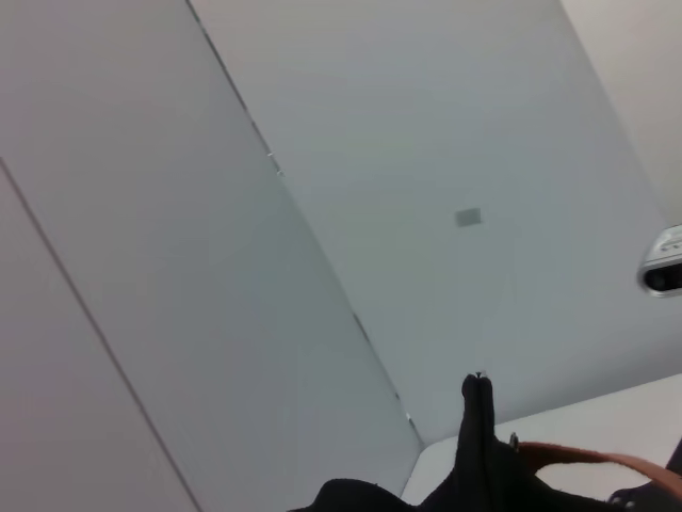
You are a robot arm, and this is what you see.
Could you estimate how far point (471,181) is from the camera? Use a full sentence.
Answer:
Point (471,181) lies at roughly 32.2 inches from the camera.
Give the depth of point (286,198) relative to the camera. Use a full sentence.
Answer:
The camera sees point (286,198) at a depth of 34.5 inches.
How much distance lies between point (626,91) and point (131,310), point to point? Use a full sentence.
Answer:
Point (131,310) lies at a distance from point (626,91) of about 23.2 inches.
Could you figure out which of point (131,310) and point (333,196) is farther away? Use a full sentence.
Answer:
Out of point (131,310) and point (333,196), the one further from the camera is point (333,196).
Tell me how far into the scene point (552,377) sits, measured from the camera. Use a full sentence.
Answer:
Point (552,377) lies at roughly 33.4 inches from the camera.
please estimate depth for point (323,127)
Use a full sentence.
Answer:
In camera coordinates, point (323,127) has a depth of 33.6 inches.
distance camera point (626,91)
Use a full sentence.
Answer:
In this image, the depth of point (626,91) is roughly 29.4 inches.
If I drew a straight line from point (552,377) to point (286,198), how long would it be? Use a full sentence.
Answer:
The distance from point (552,377) to point (286,198) is 16.6 inches.
